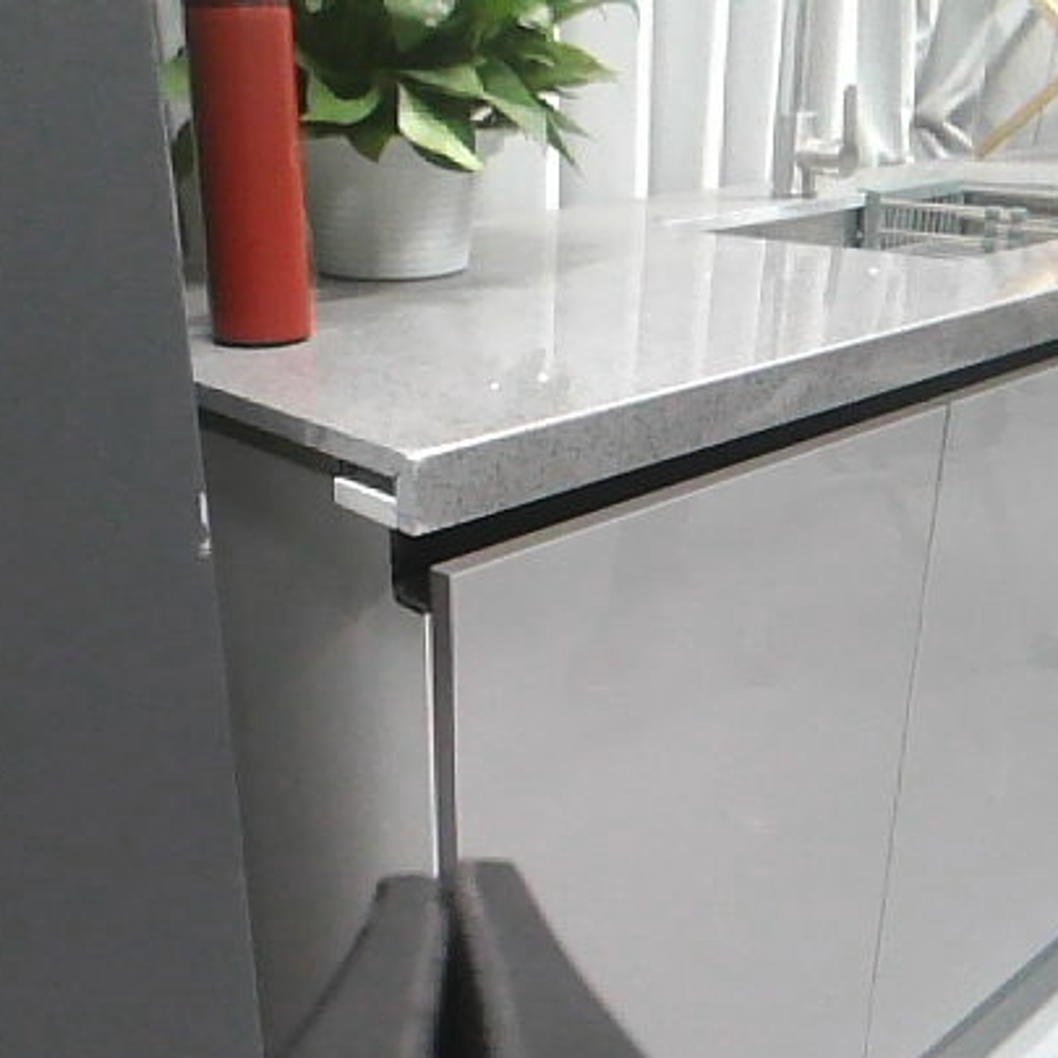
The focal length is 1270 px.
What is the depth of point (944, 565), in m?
1.07
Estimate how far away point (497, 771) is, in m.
0.76
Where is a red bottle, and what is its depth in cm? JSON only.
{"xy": [249, 171], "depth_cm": 82.5}
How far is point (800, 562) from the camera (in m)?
0.92
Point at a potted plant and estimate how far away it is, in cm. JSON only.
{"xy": [400, 118], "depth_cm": 96.1}
